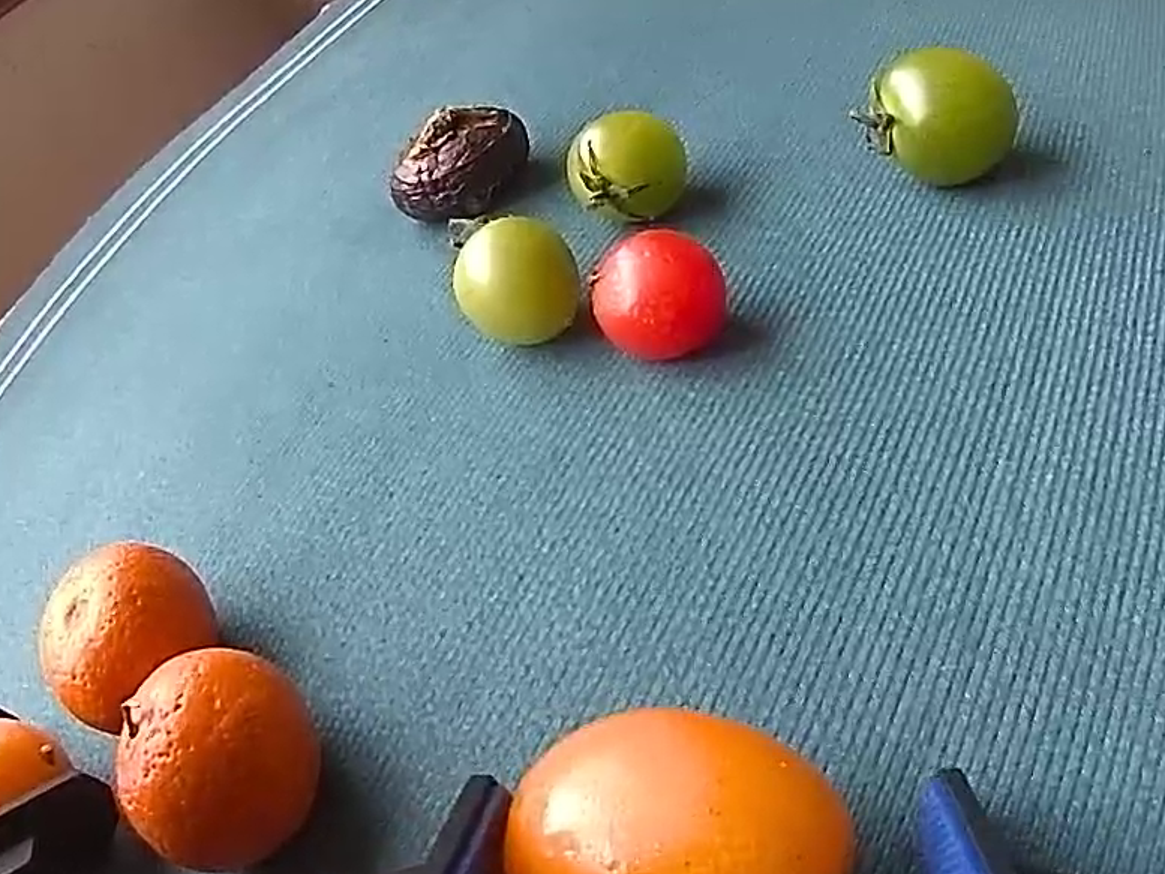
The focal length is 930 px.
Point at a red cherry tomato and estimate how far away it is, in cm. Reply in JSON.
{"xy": [652, 288], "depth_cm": 17.9}
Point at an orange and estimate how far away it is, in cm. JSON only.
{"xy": [678, 850], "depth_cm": 10.1}
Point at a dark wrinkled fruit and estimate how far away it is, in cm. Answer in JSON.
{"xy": [470, 153], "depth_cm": 23.0}
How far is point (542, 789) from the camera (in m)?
0.111
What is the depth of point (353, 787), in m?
0.150
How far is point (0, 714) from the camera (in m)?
0.158
